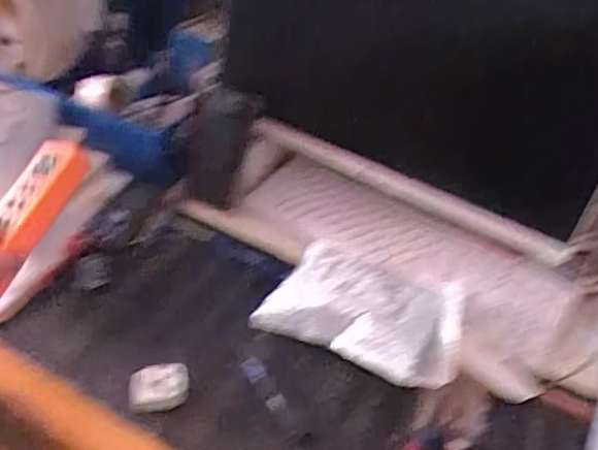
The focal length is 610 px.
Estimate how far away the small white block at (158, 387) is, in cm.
64.1
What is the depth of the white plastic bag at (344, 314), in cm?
72.9
